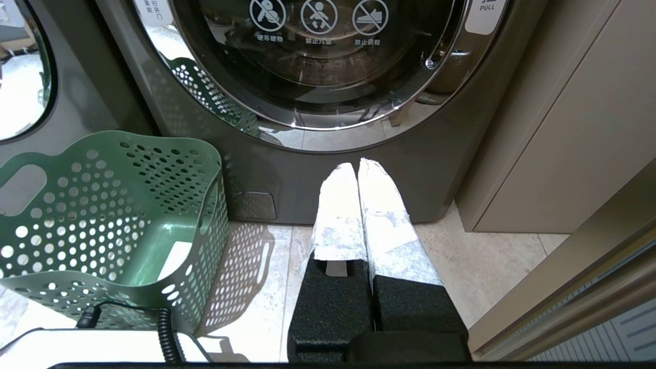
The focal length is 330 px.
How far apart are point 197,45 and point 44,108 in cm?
36.1

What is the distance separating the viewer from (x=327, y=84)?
55.9cm

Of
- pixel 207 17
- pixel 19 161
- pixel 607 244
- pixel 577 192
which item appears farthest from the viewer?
pixel 577 192

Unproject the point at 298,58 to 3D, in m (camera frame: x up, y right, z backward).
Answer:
(0.195, -0.048, -0.524)

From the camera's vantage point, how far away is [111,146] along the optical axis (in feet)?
2.299

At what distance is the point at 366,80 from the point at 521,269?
0.641m

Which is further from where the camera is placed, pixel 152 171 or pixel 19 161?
pixel 152 171

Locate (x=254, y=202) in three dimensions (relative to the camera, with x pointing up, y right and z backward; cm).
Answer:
(-4.8, -18.4, -82.4)

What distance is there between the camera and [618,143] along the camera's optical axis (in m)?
0.617

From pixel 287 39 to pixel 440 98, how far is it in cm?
27.2

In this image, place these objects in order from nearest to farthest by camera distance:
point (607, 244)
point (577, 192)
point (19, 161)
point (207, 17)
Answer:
point (607, 244) < point (207, 17) < point (19, 161) < point (577, 192)

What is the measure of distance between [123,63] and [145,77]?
0.070 meters

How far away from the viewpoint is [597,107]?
0.558 meters

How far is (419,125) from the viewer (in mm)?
614

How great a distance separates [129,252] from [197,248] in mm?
321

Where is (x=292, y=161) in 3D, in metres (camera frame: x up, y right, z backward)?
(0.044, -0.078, -0.703)

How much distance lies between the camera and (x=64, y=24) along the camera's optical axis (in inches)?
20.72

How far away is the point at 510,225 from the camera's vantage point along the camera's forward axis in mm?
864

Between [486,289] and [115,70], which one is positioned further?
[486,289]

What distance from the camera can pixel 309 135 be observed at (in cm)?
62.5

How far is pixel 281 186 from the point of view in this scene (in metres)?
0.772

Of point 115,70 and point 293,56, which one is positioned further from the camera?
point 115,70

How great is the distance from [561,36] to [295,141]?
18.24 inches
